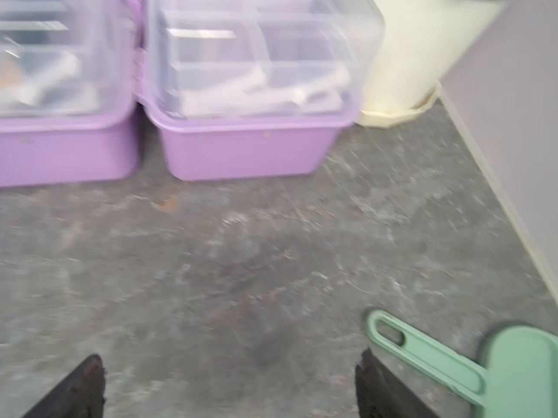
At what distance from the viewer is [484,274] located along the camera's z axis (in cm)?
28.4

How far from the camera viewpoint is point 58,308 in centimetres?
17.9

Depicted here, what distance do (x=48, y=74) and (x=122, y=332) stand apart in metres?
0.161

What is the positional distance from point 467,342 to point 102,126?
301 millimetres

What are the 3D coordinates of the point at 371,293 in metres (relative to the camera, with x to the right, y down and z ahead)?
(0.070, 0.062, 0.247)

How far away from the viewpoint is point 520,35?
32.1 cm

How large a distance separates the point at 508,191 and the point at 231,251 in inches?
11.31

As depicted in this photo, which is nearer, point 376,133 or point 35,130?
point 35,130

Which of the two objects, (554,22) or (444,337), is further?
(554,22)

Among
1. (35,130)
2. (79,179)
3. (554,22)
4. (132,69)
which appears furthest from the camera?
(554,22)

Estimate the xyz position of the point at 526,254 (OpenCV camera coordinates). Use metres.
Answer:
(0.217, 0.039, 0.307)

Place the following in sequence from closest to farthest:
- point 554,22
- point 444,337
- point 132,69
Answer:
point 132,69 < point 444,337 < point 554,22

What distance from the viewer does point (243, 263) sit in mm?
231

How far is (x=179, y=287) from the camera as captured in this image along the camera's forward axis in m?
0.209

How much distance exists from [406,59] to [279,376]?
26.4cm

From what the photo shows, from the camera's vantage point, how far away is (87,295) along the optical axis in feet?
0.617

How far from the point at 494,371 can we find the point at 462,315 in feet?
0.121

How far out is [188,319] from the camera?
0.199 meters

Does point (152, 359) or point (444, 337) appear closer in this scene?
point (152, 359)

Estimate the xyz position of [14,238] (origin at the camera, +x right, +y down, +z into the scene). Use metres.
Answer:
(-0.205, 0.022, 0.192)

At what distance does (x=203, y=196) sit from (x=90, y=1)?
0.503ft

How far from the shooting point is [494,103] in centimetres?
34.4

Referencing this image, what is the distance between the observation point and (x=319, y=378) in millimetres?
205
